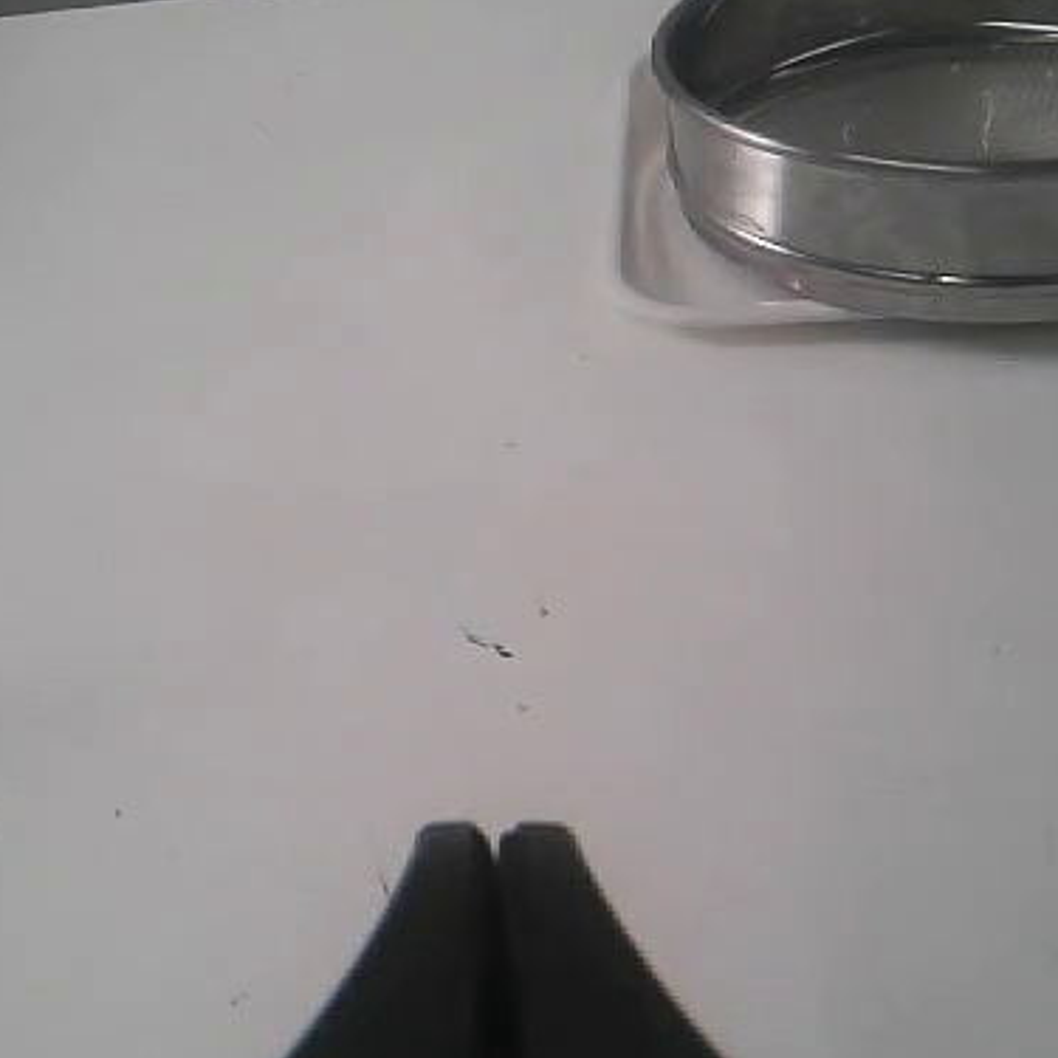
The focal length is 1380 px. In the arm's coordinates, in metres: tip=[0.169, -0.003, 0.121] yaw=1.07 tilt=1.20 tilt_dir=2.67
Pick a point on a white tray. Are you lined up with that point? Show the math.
White tray: at (675, 280)
Spot straight below the gripper: below the image
Gap right in the image ≈ 0.053 m
Gap up in the image ≈ 0.311 m
Image right, in the arm's axes = (cos(yaw), sin(yaw)) = (cos(1.07), sin(1.07)) = (0.480, 0.877)
Image up, in the arm's axes = (-sin(yaw), cos(yaw)) = (-0.877, 0.480)
Move = gap right × image right + gap up × image up = 0.053 × (0.480, 0.877) + 0.311 × (-0.877, 0.480) = (-0.247, 0.196) m
New position = tip + move = (0.169, -0.003) + (-0.247, 0.196) = (-0.078, 0.193) m
Distance to move = √((-0.247)² + 0.196²) = 0.315 m
Lined up (within 0.02 m)? 0.315 ≥ 0.02, so no
